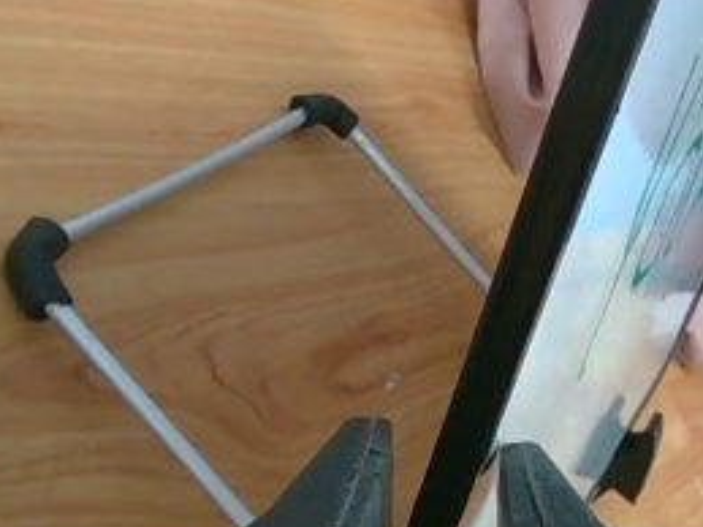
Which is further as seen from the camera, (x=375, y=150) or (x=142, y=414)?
(x=375, y=150)

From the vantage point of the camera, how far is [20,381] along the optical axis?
0.843 ft

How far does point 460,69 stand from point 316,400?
0.734 feet

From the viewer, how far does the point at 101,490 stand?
0.257 meters

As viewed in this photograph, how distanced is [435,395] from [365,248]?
0.172 feet

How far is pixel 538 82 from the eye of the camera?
0.508 meters

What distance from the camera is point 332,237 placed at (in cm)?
37.0

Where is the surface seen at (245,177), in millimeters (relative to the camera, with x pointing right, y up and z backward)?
(-31, 25, -353)

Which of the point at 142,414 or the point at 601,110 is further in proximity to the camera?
the point at 142,414

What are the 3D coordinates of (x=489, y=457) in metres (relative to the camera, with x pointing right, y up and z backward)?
(0.017, -0.023, -0.138)

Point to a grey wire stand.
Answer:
(39, 270)

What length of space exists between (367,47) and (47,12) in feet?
0.504

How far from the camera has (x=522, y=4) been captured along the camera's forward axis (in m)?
0.537

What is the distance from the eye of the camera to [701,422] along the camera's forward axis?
0.499m

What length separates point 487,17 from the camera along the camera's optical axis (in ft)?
1.720

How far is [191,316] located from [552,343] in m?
0.176

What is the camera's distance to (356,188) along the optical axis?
393 millimetres
